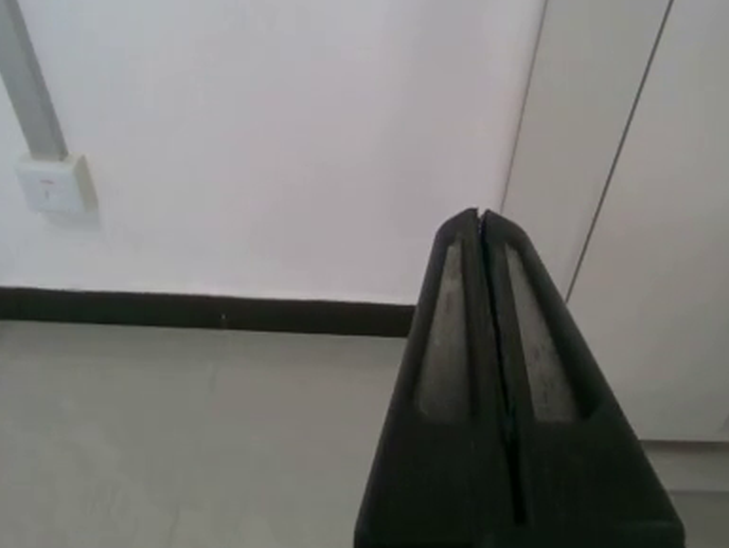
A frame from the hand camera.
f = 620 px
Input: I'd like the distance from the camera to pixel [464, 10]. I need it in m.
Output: 0.456 metres
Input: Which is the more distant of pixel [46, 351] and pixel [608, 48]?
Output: Pixel [46, 351]
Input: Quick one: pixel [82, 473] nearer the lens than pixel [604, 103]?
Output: No
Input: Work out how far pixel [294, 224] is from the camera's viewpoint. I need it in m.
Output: 0.590 metres
